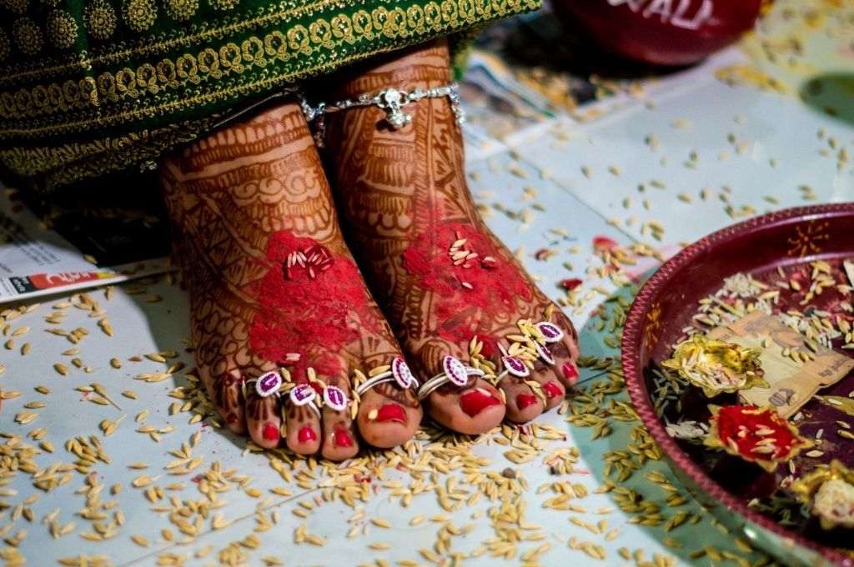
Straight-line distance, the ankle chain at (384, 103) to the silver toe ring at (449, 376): 0.15 meters.
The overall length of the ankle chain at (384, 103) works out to 0.08 meters.
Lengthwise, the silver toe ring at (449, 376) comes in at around 0.03 meters.
